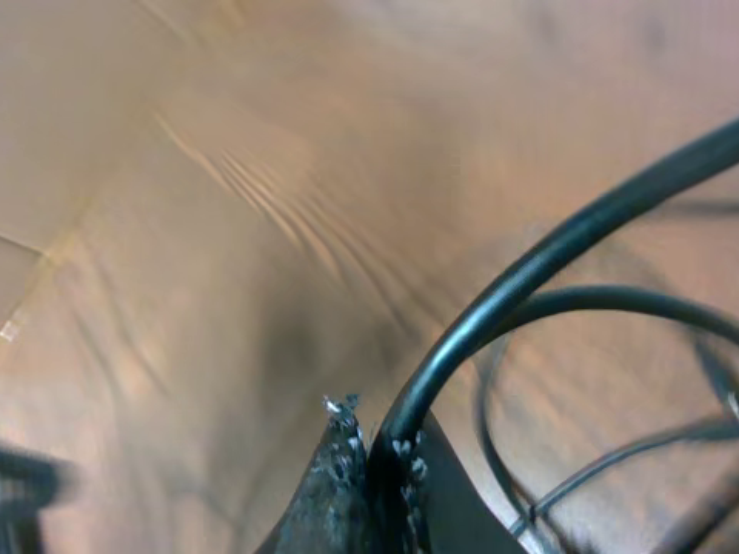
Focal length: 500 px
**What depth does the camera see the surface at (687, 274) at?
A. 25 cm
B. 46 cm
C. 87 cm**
A

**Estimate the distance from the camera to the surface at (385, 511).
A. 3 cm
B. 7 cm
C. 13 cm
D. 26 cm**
B

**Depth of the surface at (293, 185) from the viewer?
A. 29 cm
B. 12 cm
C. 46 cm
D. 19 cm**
C

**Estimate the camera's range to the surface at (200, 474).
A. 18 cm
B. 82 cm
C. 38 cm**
C

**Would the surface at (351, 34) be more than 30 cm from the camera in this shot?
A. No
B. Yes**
B

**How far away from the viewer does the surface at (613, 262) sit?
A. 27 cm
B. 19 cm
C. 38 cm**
A

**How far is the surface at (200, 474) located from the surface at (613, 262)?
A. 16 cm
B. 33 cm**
B

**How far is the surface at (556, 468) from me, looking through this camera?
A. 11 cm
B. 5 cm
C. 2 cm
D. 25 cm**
D

